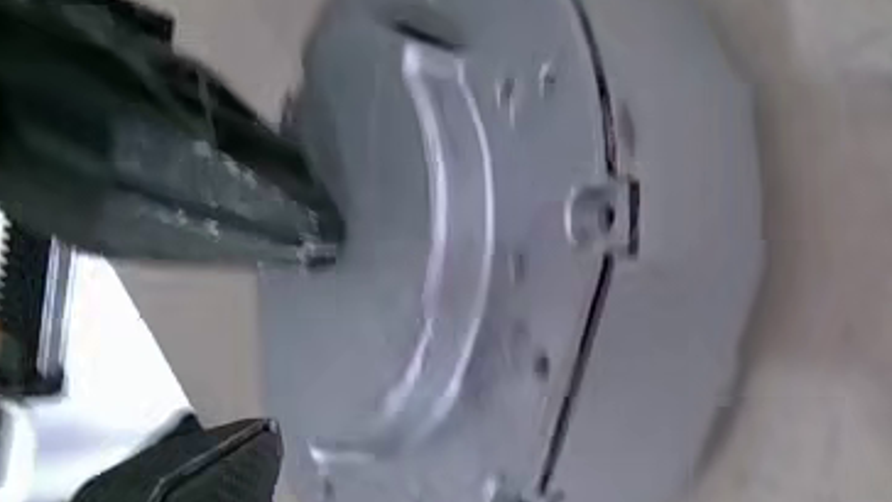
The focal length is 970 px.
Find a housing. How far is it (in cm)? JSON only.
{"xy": [667, 282], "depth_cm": 10.6}
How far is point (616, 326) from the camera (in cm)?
10.3
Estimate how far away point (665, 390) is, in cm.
11.2
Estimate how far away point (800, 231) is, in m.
0.119
